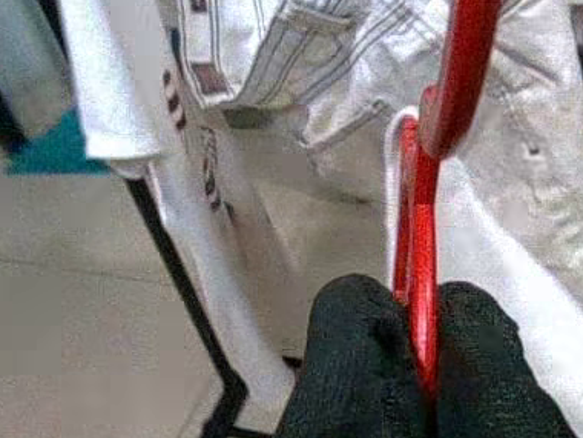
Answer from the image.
**Question:** Depth to the surface at <148, 79>, please. Give it in mm. Roughly is fine.
**Answer:** 427mm.

**Question:** Depth to the surface at <332, 73>, please. Give it in mm. Roughly is fine.
**Answer:** 431mm.

**Question:** Depth to the surface at <68, 5>, please. Give it in mm. Roughly is fine.
**Answer:** 391mm.

**Question:** Depth to the surface at <125, 154>, please. Give it in mm. Roughly is fine.
**Answer:** 422mm.

**Question:** Depth to the surface at <186, 200>, please. Give it in mm. Roughly is fine.
**Answer:** 485mm.

